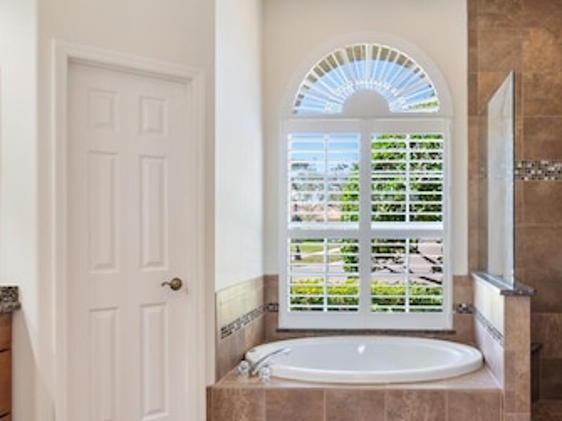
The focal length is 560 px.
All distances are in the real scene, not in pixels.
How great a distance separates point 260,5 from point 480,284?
249 centimetres

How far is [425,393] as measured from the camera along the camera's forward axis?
2.79 meters

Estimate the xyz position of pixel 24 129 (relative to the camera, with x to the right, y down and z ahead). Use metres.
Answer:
(-1.08, -0.34, 2.61)

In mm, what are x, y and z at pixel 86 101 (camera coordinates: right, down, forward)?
(-876, -497, 2772)

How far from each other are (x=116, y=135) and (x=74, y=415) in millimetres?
1320

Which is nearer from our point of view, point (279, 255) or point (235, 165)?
point (235, 165)

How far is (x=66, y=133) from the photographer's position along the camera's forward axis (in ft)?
8.82

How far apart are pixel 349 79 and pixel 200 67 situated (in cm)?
142

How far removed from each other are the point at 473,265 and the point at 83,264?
2512mm

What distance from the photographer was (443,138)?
3887mm

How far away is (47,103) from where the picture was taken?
2.63 metres

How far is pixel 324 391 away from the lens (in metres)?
2.89

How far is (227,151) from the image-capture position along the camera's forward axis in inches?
129

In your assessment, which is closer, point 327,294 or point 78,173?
point 78,173

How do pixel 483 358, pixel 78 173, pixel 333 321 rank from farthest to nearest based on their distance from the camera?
pixel 333 321, pixel 483 358, pixel 78 173

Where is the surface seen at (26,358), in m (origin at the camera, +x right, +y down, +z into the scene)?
(-1.08, 0.64, 2.59)

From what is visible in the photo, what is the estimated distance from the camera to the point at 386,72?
159 inches

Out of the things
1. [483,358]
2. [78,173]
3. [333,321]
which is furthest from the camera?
[333,321]

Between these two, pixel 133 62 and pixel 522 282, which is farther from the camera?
pixel 522 282

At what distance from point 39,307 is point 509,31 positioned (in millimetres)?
3374

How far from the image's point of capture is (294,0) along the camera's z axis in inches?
163

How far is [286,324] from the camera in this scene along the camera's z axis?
4.03 m

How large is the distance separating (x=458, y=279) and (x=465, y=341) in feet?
1.44
